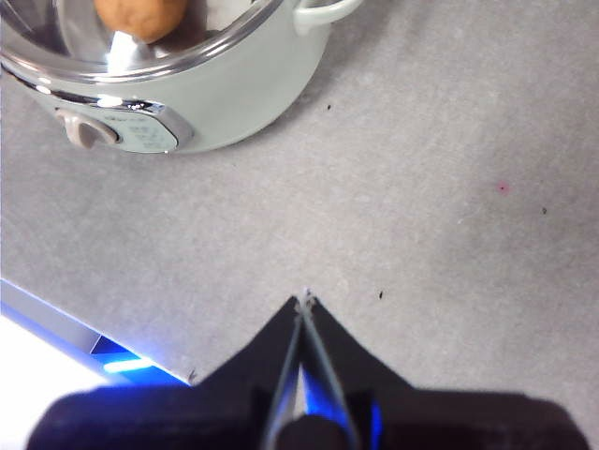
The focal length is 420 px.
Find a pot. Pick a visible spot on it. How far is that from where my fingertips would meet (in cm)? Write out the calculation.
Where the fingertips would meet: pixel (306, 305), depth ≈ 13.4 cm
Pot: pixel (215, 94), depth ≈ 26.8 cm
Forward = object depth - fingertip depth = 26.8 - 13.4 = 13.4 cm
Right of the fingertips ≈ -5.8 cm
Down from the fingertips ≈ -10.8 cm
Straight-line distance = sqrt(forward^2 + right^2 + down^2) = sqrt(13.4^2 + (-5.8)^2 + (-10.8)^2) = 18.2 cm
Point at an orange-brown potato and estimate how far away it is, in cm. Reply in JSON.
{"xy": [140, 17], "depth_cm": 29.1}
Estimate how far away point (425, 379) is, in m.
0.33
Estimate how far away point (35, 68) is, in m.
0.24
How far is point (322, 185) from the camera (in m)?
0.36
